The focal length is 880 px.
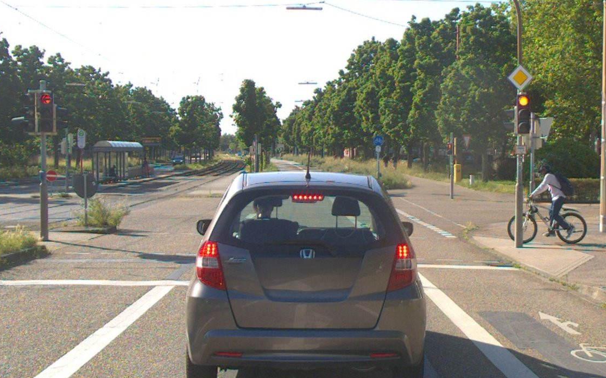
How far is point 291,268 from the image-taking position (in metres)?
5.85

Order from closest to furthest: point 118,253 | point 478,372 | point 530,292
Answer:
point 478,372
point 530,292
point 118,253

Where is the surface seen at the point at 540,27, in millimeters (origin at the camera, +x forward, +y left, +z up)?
(59315, -16237, 10546)

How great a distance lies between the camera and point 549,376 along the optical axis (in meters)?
6.85

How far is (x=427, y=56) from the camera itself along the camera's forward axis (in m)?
66.7

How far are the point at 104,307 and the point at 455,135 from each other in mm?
45840

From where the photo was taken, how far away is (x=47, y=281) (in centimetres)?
1245

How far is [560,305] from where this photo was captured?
35.2 feet

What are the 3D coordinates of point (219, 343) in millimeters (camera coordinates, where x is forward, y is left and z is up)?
(5715, 541, -955)

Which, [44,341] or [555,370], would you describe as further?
[44,341]

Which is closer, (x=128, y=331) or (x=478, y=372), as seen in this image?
(x=478, y=372)

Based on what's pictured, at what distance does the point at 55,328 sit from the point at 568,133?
57.7 m

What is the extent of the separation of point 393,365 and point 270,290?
0.93 metres

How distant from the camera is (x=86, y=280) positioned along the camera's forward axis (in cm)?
1249

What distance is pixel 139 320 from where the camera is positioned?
9.11 m

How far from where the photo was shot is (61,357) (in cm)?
734

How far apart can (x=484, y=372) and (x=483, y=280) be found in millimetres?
6256

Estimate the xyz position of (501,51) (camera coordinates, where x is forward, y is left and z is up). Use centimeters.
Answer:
(5414, -1238, 819)

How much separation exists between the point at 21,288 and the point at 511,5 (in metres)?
52.3

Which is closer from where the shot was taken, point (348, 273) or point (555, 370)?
point (348, 273)

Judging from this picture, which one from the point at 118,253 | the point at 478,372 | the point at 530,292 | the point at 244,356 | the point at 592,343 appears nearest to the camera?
the point at 244,356

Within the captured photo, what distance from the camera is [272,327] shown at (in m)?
5.71

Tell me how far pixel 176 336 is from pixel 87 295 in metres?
3.07
